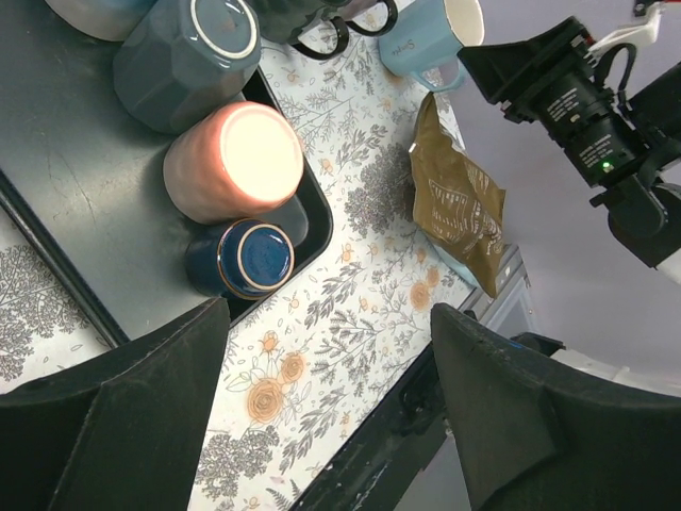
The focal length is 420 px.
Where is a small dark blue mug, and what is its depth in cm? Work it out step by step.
Position in the image: (242, 260)
Endpoints: (239, 220), (239, 297)
Apparent size = 297 − 220 = 77 px
Physical size ≈ 5.8 cm
Distance = focal length × physical size / apparent size = 420 × 5.8 / 77 = 31.6 cm
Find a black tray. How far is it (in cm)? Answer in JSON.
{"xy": [83, 194], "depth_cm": 30.8}
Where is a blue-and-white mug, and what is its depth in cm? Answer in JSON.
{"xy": [433, 29], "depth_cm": 46.2}
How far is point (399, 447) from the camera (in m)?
0.518
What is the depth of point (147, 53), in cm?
27.7
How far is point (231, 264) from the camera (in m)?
0.304
